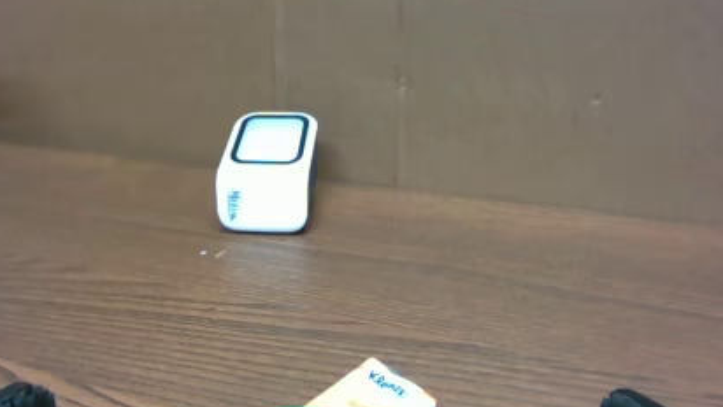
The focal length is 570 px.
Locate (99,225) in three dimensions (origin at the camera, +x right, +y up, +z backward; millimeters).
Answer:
(-270, -22, -568)

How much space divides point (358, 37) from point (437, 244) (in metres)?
0.236

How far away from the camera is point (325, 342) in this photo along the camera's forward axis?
402 mm

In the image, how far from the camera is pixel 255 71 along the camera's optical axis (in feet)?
2.157

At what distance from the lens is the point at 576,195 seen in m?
0.599

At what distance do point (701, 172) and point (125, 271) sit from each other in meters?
0.539

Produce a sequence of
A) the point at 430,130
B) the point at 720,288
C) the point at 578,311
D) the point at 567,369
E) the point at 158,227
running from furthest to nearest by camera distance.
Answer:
the point at 430,130, the point at 158,227, the point at 720,288, the point at 578,311, the point at 567,369

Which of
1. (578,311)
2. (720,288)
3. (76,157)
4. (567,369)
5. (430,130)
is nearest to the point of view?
(567,369)

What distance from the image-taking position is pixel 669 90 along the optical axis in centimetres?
53.3

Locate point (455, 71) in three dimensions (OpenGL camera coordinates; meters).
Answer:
(0.094, 0.135, -0.586)

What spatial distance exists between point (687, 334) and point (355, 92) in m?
0.386

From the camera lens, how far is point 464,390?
36.2 centimetres

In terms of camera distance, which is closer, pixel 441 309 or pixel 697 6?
pixel 441 309

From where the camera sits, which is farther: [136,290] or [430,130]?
[430,130]

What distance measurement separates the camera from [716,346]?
0.405m

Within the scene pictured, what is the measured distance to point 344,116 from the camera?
646 mm

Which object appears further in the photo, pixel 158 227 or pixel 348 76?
pixel 348 76

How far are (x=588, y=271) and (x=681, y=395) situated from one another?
0.145 meters

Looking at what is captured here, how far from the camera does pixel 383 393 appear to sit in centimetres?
32.3

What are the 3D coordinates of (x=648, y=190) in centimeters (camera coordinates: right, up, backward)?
(28.1, 1.3, -57.5)

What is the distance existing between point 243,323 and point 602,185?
0.385 meters

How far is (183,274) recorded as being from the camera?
0.484 m

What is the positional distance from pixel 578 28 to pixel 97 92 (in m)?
0.593
